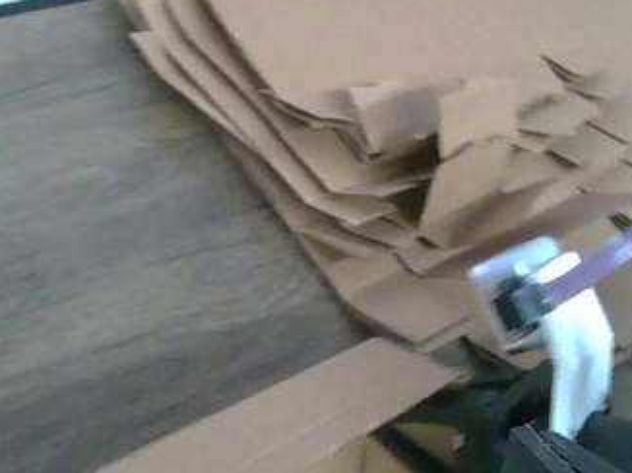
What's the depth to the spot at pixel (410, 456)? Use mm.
380 millimetres.
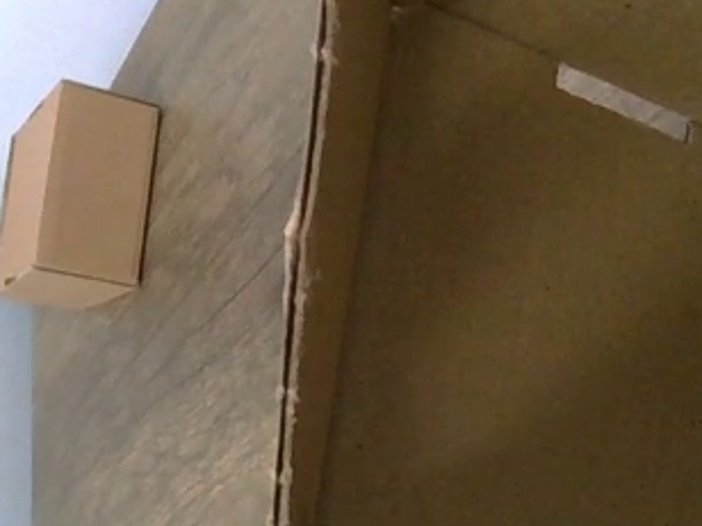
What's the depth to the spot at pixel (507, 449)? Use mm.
128 millimetres.
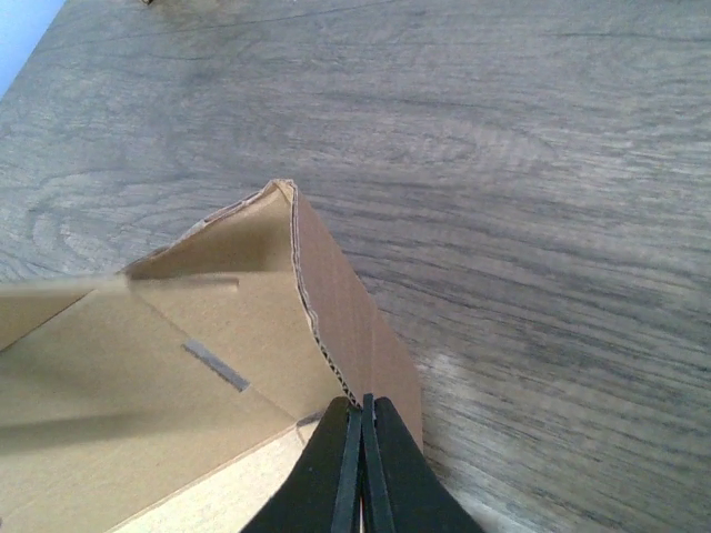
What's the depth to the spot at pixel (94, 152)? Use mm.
359 millimetres.
